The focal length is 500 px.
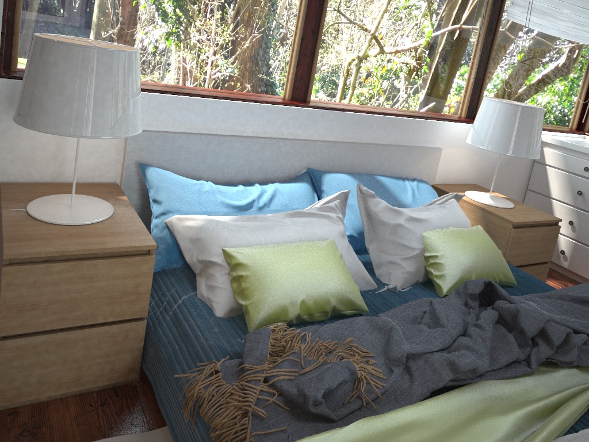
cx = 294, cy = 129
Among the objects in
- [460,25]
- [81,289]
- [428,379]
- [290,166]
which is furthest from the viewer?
[460,25]

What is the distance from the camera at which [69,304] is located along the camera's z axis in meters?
1.50

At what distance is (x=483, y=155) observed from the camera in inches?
131

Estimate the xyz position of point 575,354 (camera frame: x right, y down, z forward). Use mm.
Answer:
(874, 699, 1560)

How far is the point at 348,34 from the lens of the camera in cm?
272

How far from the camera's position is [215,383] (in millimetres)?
1349

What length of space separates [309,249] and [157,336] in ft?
1.92

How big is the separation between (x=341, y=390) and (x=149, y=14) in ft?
5.38

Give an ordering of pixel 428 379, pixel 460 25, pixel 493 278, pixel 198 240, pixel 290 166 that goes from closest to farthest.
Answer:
pixel 428 379
pixel 198 240
pixel 493 278
pixel 290 166
pixel 460 25

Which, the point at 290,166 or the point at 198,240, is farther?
the point at 290,166

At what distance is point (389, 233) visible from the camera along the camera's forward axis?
220cm

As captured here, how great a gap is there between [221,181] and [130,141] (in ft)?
1.54

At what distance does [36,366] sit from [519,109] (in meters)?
2.45

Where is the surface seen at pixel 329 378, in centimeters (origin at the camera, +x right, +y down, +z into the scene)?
(9, 64, 128)

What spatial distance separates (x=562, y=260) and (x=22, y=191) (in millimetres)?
3280

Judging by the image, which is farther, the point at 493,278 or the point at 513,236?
the point at 513,236

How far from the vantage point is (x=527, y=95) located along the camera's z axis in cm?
364

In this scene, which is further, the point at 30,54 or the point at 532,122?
the point at 532,122

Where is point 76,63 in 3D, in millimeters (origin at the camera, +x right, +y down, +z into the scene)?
(-653, -200, 1504)

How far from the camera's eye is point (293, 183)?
2.40 metres

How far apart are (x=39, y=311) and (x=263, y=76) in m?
1.45

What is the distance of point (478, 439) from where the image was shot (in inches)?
47.0

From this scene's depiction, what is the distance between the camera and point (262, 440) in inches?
46.8
